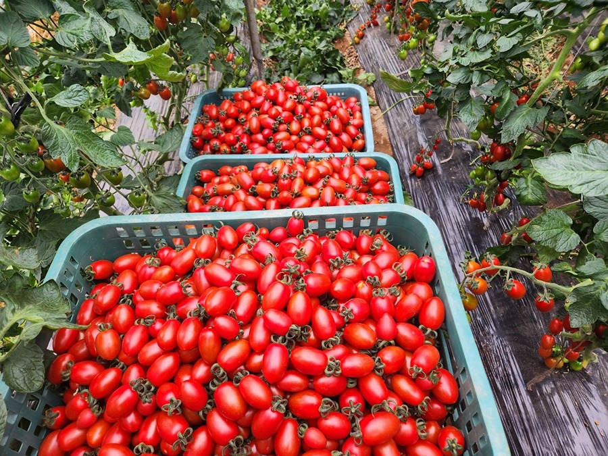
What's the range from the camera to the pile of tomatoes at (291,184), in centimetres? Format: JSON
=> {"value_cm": 68.8}
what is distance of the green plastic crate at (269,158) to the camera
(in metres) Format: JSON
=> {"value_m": 0.780}
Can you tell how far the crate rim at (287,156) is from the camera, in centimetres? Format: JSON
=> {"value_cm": 77.2}
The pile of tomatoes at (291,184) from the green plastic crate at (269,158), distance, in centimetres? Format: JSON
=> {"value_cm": 11.7}
